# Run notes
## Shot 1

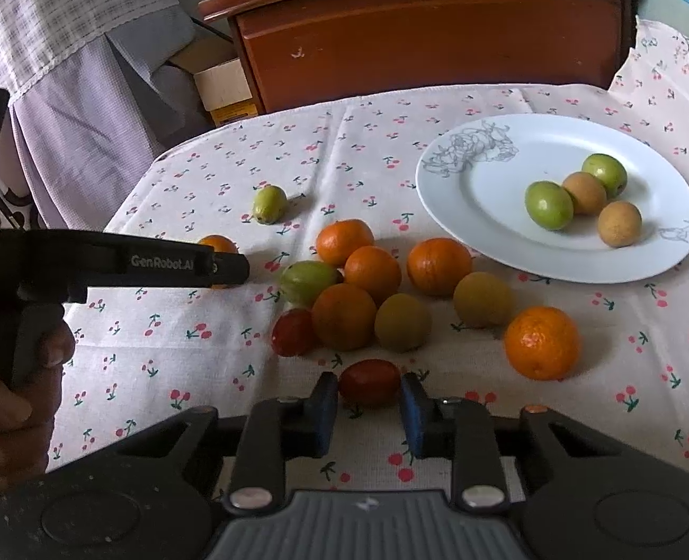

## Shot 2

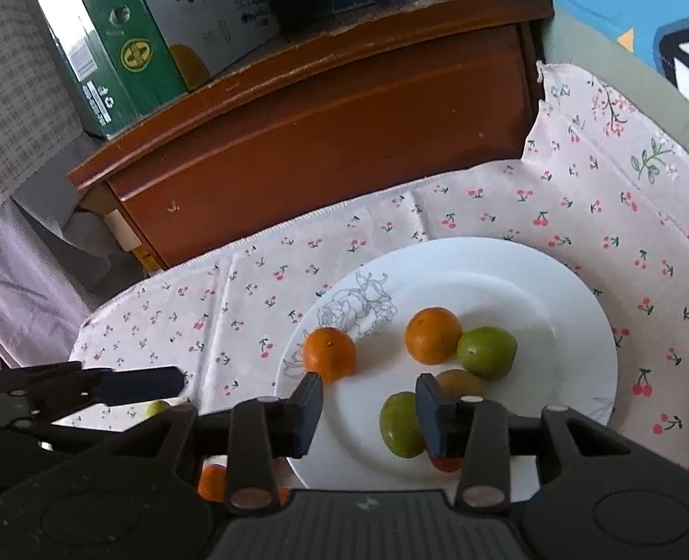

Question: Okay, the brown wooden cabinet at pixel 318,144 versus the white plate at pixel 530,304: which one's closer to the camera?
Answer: The white plate.

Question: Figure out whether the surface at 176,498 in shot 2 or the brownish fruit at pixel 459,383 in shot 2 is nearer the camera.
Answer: The surface at 176,498 in shot 2.

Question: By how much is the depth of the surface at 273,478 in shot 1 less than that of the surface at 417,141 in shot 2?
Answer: 29cm.

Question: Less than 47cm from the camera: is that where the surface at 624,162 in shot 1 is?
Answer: Yes.

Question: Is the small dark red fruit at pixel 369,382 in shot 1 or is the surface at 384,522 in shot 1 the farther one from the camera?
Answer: The small dark red fruit at pixel 369,382 in shot 1.

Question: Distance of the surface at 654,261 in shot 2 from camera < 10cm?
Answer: No.

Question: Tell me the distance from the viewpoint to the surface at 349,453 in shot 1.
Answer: ~16cm.

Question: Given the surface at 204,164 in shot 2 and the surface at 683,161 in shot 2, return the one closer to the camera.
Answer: The surface at 683,161 in shot 2.

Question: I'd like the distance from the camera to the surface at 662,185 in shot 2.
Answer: ~17cm.

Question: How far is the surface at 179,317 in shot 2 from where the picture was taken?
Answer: ~37cm.

